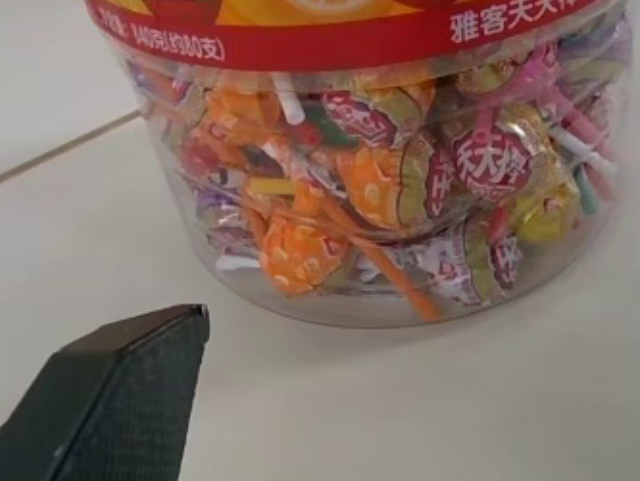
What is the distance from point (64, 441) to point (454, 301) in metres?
0.116

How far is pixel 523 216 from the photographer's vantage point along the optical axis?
0.161 m

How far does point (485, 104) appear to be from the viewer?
14.4cm

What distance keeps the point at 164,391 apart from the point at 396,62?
7.7 centimetres

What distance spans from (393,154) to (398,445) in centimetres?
5.7

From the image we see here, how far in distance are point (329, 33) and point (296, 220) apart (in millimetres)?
43

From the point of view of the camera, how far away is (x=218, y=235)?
17.9cm

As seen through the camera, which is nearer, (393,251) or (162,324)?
(162,324)

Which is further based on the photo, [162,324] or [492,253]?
[492,253]

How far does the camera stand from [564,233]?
0.554ft

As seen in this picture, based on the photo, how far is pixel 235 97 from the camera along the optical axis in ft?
0.492

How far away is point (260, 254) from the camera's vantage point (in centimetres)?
17.4

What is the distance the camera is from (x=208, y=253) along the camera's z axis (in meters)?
0.188

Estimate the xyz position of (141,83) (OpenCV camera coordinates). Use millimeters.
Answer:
(-37, -32, 167)

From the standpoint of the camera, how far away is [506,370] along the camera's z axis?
6.30 inches

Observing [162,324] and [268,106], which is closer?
[162,324]

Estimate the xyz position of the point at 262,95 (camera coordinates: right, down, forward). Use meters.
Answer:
(-0.010, -0.027, 0.147)

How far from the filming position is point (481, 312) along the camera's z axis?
0.174m

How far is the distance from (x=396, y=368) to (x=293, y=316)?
0.096 ft

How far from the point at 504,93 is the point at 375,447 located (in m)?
0.073

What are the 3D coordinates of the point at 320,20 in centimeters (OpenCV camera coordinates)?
(0.0, -3.7, 13.3)
